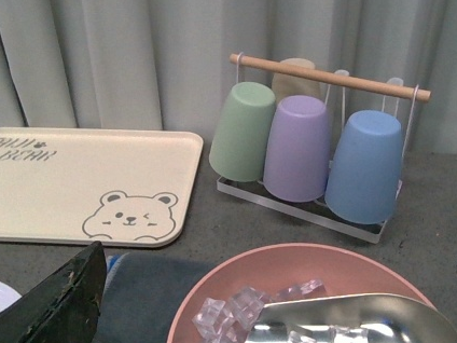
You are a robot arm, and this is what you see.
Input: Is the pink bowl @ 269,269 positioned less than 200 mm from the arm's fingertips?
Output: No.
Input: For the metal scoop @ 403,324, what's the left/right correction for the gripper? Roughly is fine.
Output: Right by 107 mm.
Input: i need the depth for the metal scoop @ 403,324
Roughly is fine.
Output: About 297 mm.
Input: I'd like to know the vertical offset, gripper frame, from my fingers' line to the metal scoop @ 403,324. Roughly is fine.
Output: Down by 180 mm.
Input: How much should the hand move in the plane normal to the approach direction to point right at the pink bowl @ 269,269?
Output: Right by 19 mm, then down by 202 mm.
